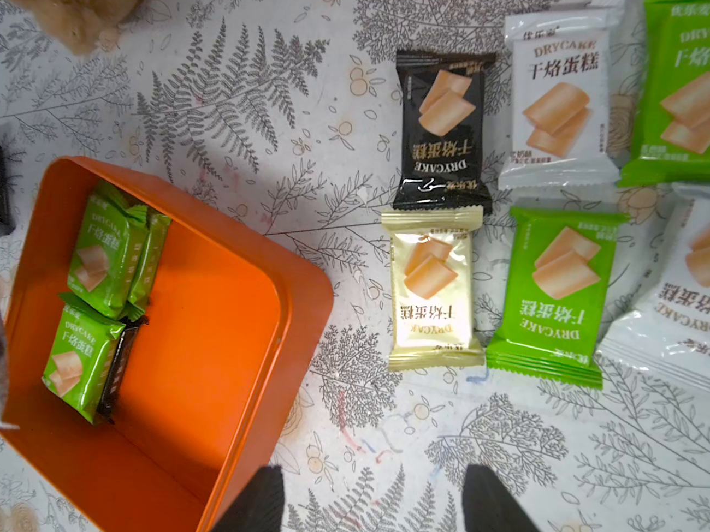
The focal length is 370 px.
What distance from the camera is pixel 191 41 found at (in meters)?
0.27

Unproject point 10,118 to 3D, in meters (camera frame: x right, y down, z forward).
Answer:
(-0.298, -0.119, 0.337)

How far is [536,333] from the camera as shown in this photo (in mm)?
179

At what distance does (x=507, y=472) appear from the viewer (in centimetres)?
19.9

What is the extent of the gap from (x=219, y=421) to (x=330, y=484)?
8.9 centimetres

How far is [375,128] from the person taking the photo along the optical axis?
0.733ft

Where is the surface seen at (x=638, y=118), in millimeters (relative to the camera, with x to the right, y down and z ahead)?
(135, -65, 169)

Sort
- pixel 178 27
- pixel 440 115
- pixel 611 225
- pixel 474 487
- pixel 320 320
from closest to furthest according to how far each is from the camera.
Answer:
pixel 474 487
pixel 611 225
pixel 440 115
pixel 320 320
pixel 178 27

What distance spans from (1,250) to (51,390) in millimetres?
155

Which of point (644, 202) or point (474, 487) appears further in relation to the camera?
point (644, 202)

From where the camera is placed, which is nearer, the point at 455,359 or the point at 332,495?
the point at 455,359

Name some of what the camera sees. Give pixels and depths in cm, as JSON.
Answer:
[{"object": "orange storage box", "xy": [194, 346], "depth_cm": 27.0}]

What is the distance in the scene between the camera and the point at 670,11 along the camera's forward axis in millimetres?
159

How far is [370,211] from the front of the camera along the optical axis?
0.739 feet

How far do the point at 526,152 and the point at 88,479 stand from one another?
0.33 meters

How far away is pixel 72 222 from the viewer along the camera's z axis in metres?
0.26

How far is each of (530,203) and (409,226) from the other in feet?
0.22

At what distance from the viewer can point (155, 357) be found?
282 millimetres
